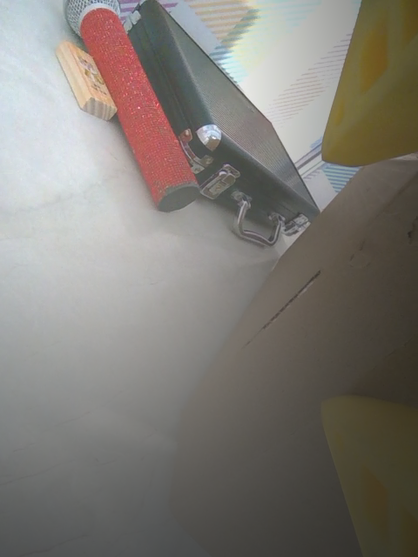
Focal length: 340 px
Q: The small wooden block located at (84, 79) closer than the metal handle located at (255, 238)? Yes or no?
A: yes
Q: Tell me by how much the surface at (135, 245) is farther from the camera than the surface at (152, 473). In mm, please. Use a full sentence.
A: Depth-wise, the surface at (135, 245) exceeds the surface at (152, 473) by 76 mm.
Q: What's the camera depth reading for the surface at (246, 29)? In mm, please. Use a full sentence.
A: The surface at (246, 29) has a depth from the camera of 495 mm.
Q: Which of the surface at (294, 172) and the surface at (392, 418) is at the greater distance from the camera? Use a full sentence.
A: Depth comparison of the surface at (294, 172) and the surface at (392, 418): the farther is the surface at (294, 172).
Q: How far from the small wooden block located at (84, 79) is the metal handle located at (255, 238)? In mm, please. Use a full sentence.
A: The small wooden block located at (84, 79) lies at a distance from the metal handle located at (255, 238) of about 240 mm.
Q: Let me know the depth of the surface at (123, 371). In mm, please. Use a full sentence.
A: Looking through the camera, the surface at (123, 371) is about 178 mm away.
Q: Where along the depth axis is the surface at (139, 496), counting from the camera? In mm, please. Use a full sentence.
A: Seen from the camera, the surface at (139, 496) lies at a depth of 151 mm.
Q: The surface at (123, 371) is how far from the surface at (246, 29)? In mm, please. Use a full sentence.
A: The real-world distance between the surface at (246, 29) and the surface at (123, 371) is approximately 533 mm.
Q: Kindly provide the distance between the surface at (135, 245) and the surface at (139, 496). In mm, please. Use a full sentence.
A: A string stretched from the surface at (135, 245) to the surface at (139, 496) would measure 150 mm.
